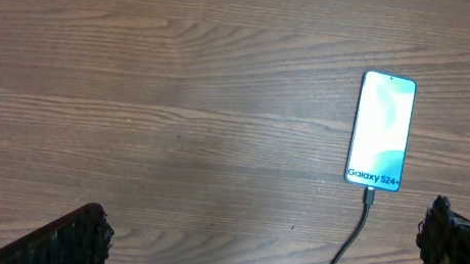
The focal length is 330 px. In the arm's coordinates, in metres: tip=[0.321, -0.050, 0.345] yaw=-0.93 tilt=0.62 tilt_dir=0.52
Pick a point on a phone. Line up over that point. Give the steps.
Phone: at (385, 108)
Going straight down, the gripper lands at: (247, 172)
Offset right in the image: about 0.188 m
Offset up in the image: about 0.087 m
Image right, in the arm's axes = (cos(yaw), sin(yaw)) = (cos(-0.93), sin(-0.93)) = (0.598, -0.802)
Image up, in the arm's axes = (-sin(yaw), cos(yaw)) = (0.802, 0.598)
Move = offset right * image right + offset up * image up = 0.188 * (0.598, -0.802) + 0.087 * (0.802, 0.598) = (0.182, -0.099) m
Target = tip + move = (0.321, -0.050) + (0.182, -0.099) = (0.503, -0.149) m
Distance to move = sqrt(0.182^2 + (-0.099)^2) = 0.207 m
Already lined up (within 0.02 m)? 0.207 >= 0.02, so no
